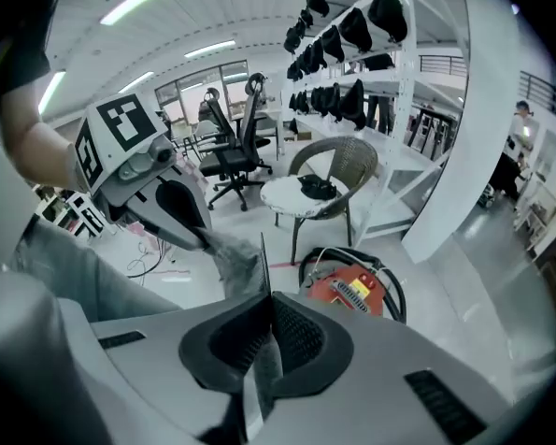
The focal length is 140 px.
**Question:** If I'm looking through this camera, how far away is the vacuum at 352,289?
[a] 184 mm
[b] 383 mm
**Answer:** [b]

**Question:** From this vantage point, how far off is the spot at 181,173?
[a] 701 mm
[b] 163 mm
[c] 338 mm
[d] 79 mm
**Answer:** [b]

**Question:** How much farther than the spot at 297,209 is the spot at 327,247 from the camera?
[a] 363 mm
[b] 175 mm
[c] 757 mm
[d] 1576 mm
**Answer:** [a]

